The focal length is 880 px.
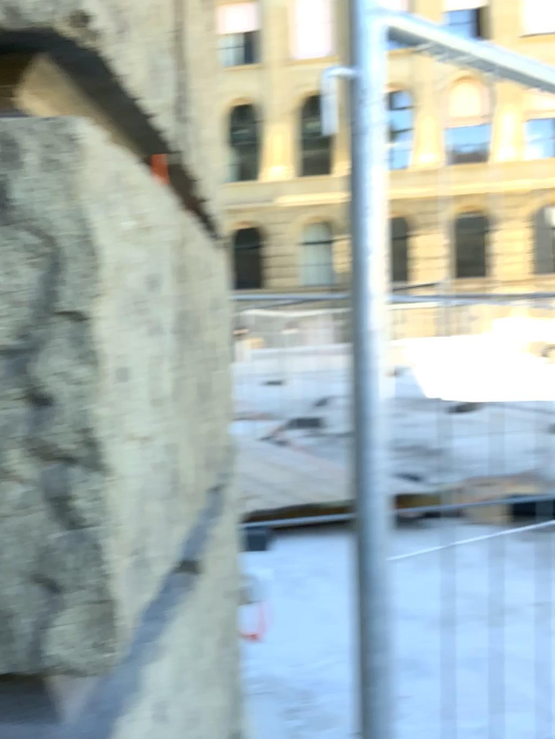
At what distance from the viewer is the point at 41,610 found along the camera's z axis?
698 millimetres

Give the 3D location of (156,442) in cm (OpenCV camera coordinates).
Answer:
(-13, 8, 94)

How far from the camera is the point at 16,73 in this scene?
0.75 m

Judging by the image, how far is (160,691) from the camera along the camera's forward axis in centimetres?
92

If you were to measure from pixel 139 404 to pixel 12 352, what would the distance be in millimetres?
187

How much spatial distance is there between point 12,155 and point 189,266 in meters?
0.67

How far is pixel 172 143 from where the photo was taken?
1.22 metres

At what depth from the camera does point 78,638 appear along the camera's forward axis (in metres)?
0.69

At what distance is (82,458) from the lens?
69 cm

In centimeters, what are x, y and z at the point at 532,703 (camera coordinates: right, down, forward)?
(112, 147, 394)

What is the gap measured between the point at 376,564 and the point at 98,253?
0.49 m

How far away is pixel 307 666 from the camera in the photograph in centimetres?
437

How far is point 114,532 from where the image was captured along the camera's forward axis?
720mm

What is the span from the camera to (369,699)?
3.40ft

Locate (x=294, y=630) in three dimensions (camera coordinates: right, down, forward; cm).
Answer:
(10, 143, 486)
